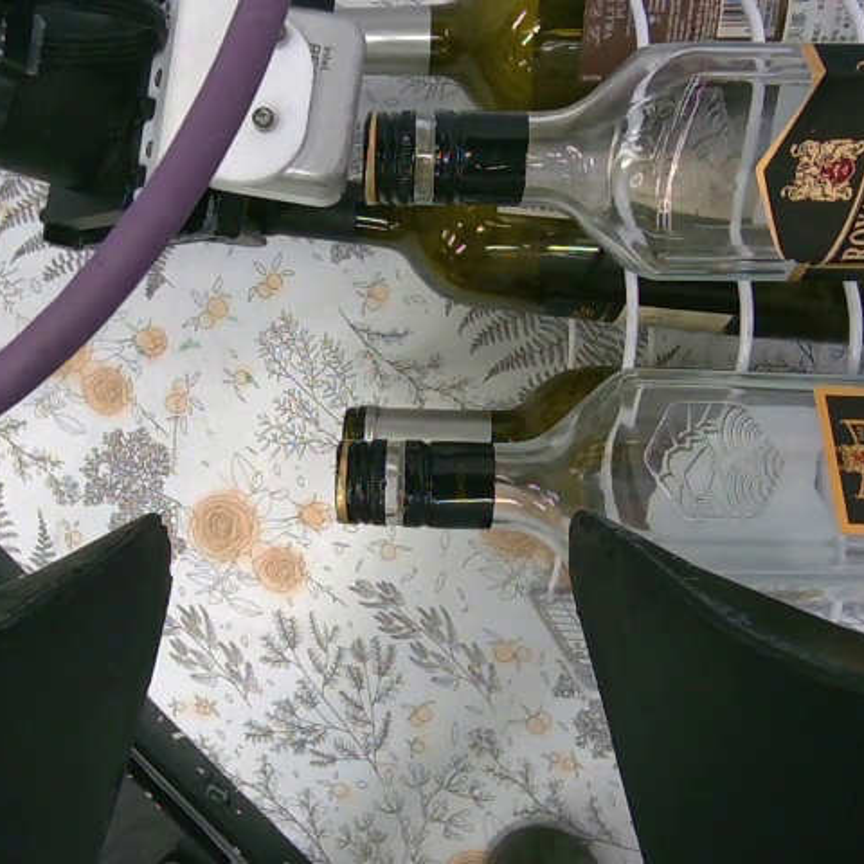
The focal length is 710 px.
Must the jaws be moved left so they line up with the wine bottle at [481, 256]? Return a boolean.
False

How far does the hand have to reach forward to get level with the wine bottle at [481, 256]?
158 millimeters.

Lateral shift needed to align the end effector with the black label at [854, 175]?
Right: 136 millimeters.

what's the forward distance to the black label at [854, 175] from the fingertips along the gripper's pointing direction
100 millimeters.

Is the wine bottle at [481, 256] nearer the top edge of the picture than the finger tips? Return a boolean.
True.

